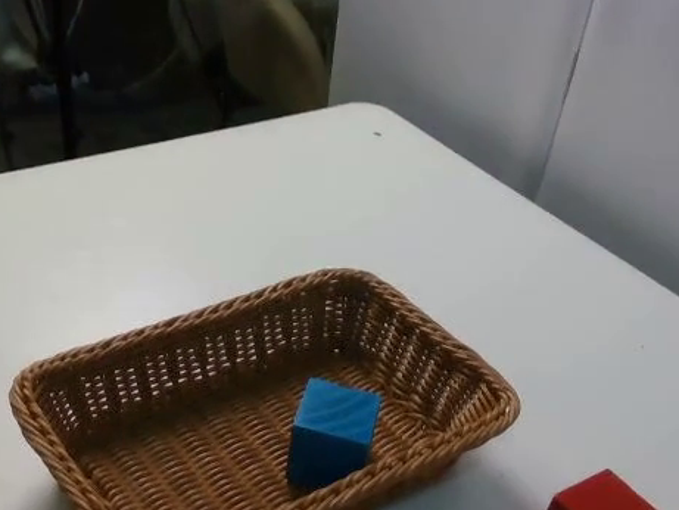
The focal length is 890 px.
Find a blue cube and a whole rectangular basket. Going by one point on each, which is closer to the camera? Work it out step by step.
Blue cube: at (335, 420), depth ≈ 56.3 cm
Whole rectangular basket: at (158, 423), depth ≈ 62.9 cm
Comparison: 56.3 < 62.9
Answer: blue cube
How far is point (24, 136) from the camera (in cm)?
266.5
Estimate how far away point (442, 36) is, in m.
1.064
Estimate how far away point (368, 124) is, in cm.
106.2
